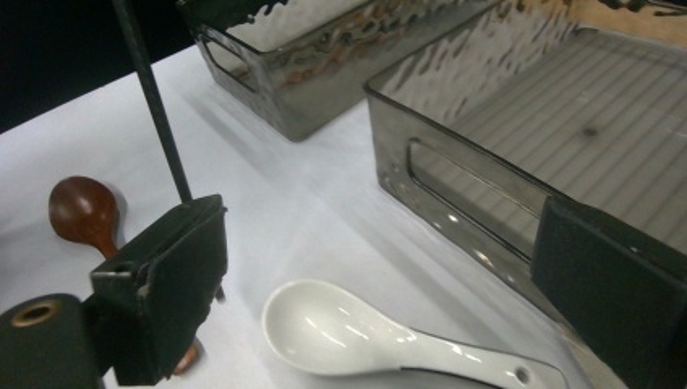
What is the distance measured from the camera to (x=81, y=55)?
432 mm

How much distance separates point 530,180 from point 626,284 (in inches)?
2.68

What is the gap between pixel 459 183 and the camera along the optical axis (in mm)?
195

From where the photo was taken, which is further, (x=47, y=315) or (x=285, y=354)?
(x=285, y=354)

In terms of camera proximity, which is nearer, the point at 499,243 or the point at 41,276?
the point at 499,243

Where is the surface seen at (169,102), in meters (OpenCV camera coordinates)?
(-0.167, -0.089, 0.339)

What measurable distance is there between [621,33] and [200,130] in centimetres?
36.8

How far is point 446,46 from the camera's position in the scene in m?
0.21

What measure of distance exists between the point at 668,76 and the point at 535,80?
0.09m

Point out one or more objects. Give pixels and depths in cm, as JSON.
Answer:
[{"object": "white spoon", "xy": [349, 333], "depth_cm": 16.9}]

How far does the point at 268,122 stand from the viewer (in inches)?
11.42

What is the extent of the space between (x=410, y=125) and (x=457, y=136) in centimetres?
2.6

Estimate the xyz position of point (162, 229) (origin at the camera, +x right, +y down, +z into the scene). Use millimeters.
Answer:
(-36, 7, 71)

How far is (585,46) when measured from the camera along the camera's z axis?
0.30 m

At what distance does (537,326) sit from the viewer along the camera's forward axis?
0.17 meters

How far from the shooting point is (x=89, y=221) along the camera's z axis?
23.7cm

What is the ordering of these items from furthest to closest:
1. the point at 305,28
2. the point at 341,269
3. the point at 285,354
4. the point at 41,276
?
the point at 305,28 → the point at 41,276 → the point at 341,269 → the point at 285,354

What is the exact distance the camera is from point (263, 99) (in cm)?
26.5
